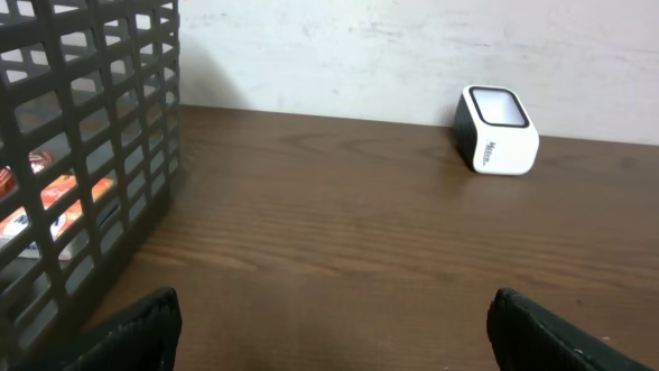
(1) What's nearer the camera in this picture, pixel 269,289 or pixel 195,133?
Solution: Pixel 269,289
(2) Looking at this photo, what's the depth of pixel 455,170? No need to be exact.
Solution: Approx. 0.49 m
(3) Find which of pixel 216,314 and pixel 428,64 lies farther from the camera.
Solution: Pixel 428,64
(4) Compute the depth of pixel 453,249 in camera coordinates. No need to be exact.
Solution: Approx. 0.36 m
